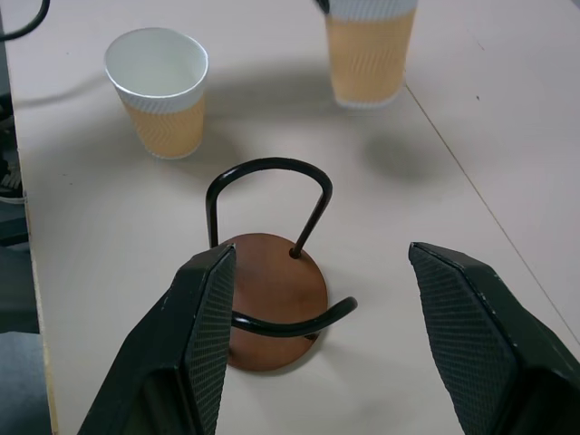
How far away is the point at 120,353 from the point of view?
64 mm

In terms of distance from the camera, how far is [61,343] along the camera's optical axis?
9.69 inches

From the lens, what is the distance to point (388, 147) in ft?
1.225

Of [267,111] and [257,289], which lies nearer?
[257,289]

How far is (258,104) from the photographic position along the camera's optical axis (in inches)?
14.40

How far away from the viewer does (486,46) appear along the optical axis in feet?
1.572

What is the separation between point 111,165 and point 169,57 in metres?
0.106

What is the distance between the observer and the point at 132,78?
0.275 meters

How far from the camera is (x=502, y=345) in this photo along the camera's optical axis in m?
0.063

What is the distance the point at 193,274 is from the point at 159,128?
229 mm

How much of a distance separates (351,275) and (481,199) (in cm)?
17.4

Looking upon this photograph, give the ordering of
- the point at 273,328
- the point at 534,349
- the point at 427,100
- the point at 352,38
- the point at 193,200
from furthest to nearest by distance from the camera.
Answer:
the point at 427,100 → the point at 193,200 → the point at 352,38 → the point at 273,328 → the point at 534,349

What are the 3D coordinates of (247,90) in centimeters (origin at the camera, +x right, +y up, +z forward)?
(-3.9, 13.2, 37.1)

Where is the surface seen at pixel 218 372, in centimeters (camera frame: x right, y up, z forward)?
(-1.5, -3.4, 7.8)

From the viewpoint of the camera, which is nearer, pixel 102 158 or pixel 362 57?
pixel 362 57

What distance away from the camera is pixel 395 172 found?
1.183 ft

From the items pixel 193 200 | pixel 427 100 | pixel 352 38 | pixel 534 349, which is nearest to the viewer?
pixel 534 349

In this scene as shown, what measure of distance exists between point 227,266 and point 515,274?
0.334m

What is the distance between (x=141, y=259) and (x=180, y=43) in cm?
17.0

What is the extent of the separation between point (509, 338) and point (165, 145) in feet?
0.949

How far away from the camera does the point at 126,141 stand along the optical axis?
0.326 m

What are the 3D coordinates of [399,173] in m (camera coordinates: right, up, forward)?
(0.114, 0.045, 0.361)

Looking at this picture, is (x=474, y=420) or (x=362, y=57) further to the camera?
(x=362, y=57)
